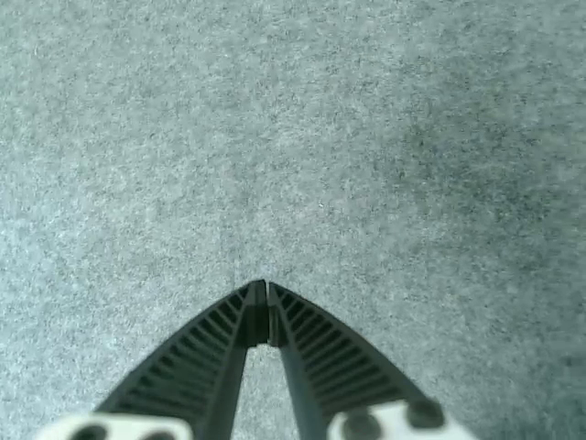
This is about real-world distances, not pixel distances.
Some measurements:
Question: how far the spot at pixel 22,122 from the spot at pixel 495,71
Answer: about 15.5in

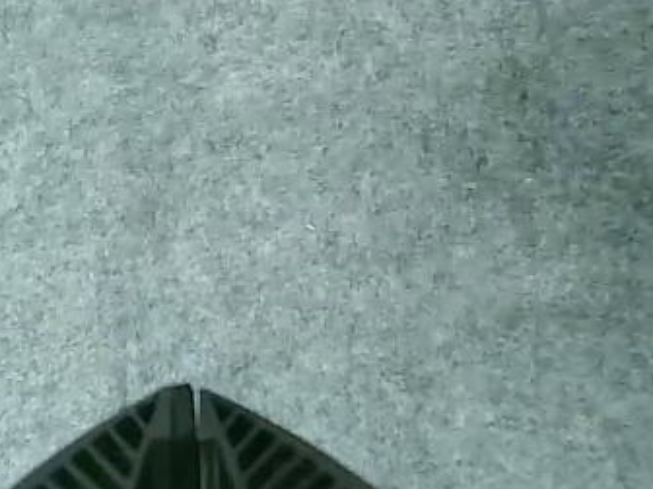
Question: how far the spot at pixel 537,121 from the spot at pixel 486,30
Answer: about 1.4in

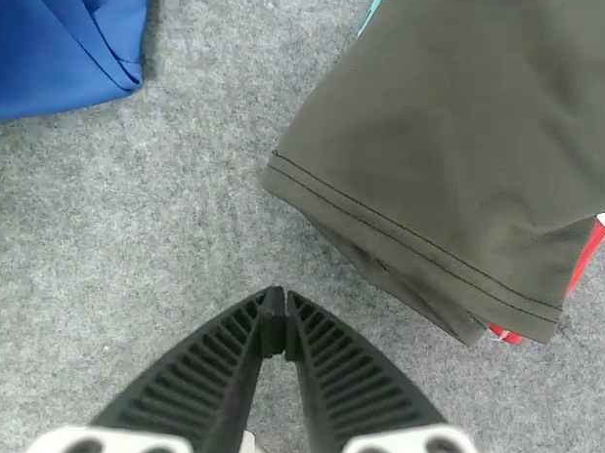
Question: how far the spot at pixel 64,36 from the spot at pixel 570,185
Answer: about 10.2in

